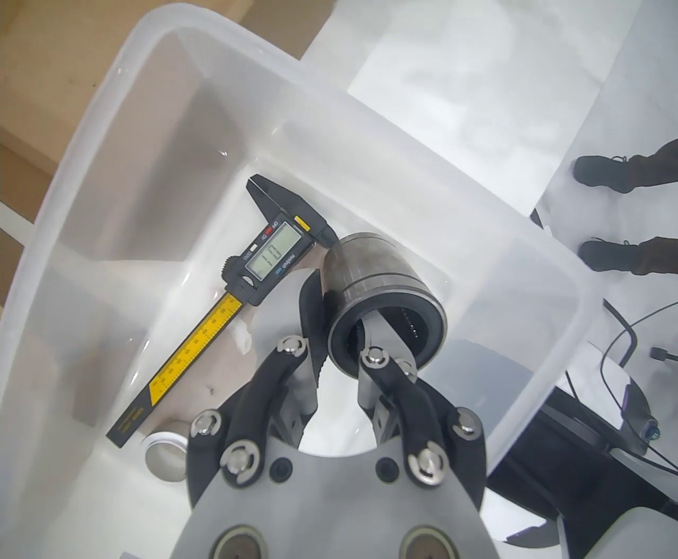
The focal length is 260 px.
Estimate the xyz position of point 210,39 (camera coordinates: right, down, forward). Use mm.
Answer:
(-42, -86, 80)

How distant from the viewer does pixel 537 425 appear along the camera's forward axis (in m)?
0.60

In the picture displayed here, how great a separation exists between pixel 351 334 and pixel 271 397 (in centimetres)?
5.0

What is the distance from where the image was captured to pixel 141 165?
0.10 meters

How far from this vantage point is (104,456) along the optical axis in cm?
19.6

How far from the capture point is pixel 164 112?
0.10m

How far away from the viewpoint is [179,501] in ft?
0.66

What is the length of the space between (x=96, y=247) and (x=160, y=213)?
35 mm

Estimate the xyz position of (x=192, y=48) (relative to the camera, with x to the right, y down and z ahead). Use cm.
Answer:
(-5.1, -8.7, 8.5)

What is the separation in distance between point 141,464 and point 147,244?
7.47 inches

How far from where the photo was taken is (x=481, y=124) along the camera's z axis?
0.18 meters

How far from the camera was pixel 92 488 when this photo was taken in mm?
200

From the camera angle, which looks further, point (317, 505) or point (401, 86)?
point (401, 86)

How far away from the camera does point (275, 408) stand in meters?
0.08

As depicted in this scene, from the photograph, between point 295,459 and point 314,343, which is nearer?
point 295,459

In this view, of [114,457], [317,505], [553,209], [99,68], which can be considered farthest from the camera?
[553,209]

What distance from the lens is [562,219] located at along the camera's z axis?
88.9 cm

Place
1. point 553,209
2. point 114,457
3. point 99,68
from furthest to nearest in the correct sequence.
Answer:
point 553,209
point 114,457
point 99,68

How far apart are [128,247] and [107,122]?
0.197ft

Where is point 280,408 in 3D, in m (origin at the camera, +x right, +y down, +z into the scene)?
(-0.017, 0.038, 0.081)

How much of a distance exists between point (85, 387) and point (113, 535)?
0.18 meters

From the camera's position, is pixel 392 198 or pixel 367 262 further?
pixel 392 198

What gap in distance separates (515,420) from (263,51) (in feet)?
0.54
